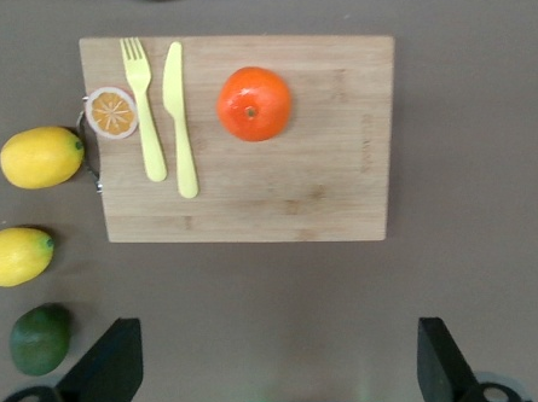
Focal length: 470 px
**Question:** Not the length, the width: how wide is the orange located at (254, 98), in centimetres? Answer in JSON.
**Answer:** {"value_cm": 7.3}

